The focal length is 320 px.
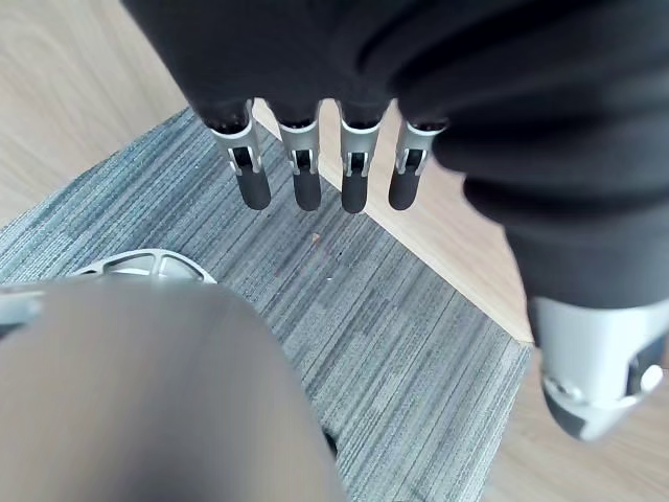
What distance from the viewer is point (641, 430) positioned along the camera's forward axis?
0.460 m

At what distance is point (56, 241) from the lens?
50.8 cm

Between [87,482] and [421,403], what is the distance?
66.6 cm

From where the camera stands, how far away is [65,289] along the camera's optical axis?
0.134m

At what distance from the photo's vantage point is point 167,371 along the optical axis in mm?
107

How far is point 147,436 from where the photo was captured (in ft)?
0.286

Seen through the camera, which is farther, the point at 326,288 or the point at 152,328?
the point at 326,288

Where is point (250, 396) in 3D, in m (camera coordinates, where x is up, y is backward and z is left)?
(-0.052, -0.119, 0.035)

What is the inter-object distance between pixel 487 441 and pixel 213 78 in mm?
830

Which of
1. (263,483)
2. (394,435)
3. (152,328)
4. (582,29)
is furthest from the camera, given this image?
(394,435)

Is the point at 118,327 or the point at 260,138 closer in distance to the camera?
the point at 118,327

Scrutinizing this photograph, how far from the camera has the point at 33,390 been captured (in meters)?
0.091

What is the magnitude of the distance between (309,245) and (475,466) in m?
0.585

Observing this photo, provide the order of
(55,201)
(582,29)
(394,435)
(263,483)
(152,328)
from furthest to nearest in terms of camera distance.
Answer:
1. (394,435)
2. (55,201)
3. (152,328)
4. (263,483)
5. (582,29)

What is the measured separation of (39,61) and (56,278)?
349 millimetres

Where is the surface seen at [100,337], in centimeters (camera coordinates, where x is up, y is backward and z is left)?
(-2.7, -11.1, 8.5)

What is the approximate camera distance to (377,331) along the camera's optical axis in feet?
2.109

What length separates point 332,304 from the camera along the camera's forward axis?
621 mm

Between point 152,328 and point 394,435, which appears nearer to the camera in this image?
point 152,328

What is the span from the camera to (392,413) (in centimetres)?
63.4

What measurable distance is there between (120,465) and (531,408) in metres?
0.728

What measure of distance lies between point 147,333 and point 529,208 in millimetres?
128

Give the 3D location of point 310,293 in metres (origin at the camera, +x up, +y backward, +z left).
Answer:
(-0.065, -0.612, 0.064)
